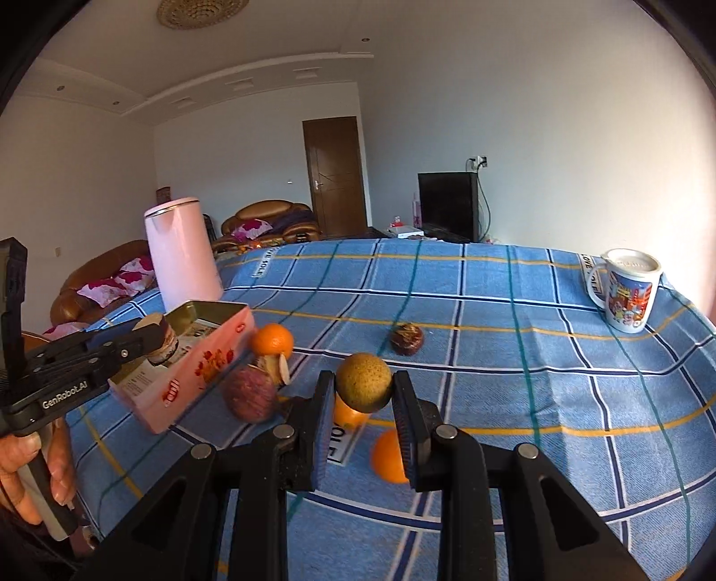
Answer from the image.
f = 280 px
* **point (450, 182) compared to point (256, 306), nearer:** Point (256, 306).
* **point (387, 259) compared to point (226, 206), nearer:** Point (387, 259).
* **point (414, 128) compared to point (183, 182), nearer:** Point (414, 128).
* **point (244, 286) observed depth:** 0.53 m.
* **Distance (point (244, 286), point (450, 182)):** 1.58 m.
